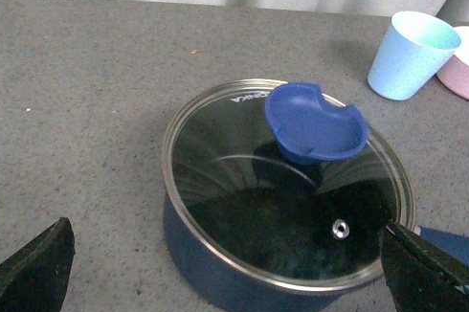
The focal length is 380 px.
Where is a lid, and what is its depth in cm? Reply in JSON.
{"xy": [300, 248], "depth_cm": 22.0}
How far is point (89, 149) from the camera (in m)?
0.356
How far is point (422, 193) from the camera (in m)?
0.369
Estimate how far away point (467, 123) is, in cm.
45.0
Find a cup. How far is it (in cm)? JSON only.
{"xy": [423, 50], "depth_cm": 39.7}
